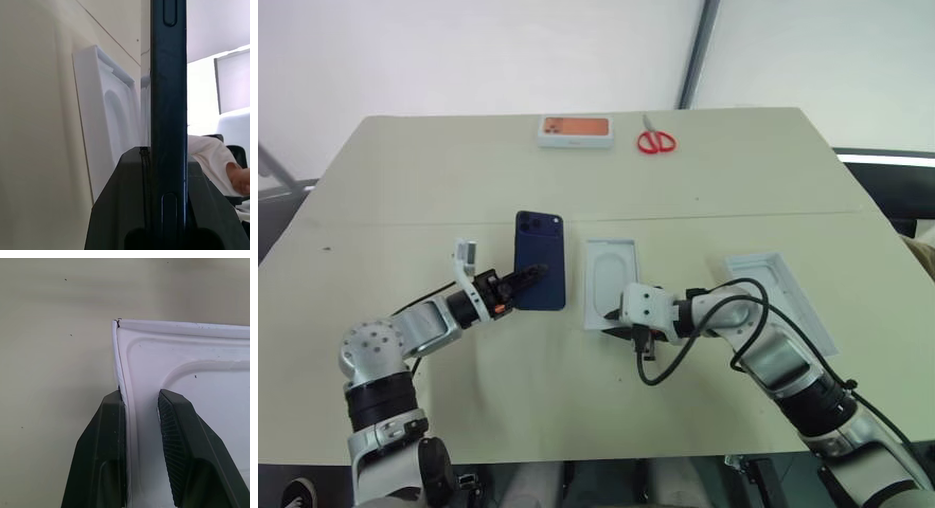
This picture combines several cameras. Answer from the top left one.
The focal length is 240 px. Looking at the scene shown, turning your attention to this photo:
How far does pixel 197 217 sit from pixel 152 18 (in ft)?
0.17

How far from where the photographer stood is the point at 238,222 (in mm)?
63

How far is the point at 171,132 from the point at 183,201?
0.058 feet

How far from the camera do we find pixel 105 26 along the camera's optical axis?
1.181 feet

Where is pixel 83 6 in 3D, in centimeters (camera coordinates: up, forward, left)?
(14.8, 30.6, 5.1)

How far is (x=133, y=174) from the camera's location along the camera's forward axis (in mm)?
72

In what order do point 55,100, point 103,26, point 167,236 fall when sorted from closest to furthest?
point 167,236 → point 55,100 → point 103,26

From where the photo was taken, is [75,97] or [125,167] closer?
[125,167]

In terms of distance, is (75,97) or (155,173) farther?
(75,97)

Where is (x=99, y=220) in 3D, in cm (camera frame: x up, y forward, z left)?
(-2.6, 6.4, 0.7)

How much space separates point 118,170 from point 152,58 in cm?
3.6

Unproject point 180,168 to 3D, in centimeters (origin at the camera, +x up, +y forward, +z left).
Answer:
(-1.1, 6.1, -1.4)

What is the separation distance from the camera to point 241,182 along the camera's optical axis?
2.985 ft

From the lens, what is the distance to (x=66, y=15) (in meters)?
0.26

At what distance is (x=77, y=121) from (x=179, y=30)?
181 millimetres

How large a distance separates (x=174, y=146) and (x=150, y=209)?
0.057ft

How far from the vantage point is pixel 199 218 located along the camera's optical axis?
0.195ft

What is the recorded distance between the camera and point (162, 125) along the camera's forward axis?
0.201 ft

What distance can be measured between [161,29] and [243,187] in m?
0.99

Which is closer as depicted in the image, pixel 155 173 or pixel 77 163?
pixel 155 173

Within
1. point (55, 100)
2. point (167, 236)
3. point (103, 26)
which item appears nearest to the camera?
point (167, 236)

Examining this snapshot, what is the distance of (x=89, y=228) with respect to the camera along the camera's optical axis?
6.3 cm

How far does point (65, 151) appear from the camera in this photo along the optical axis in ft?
0.67
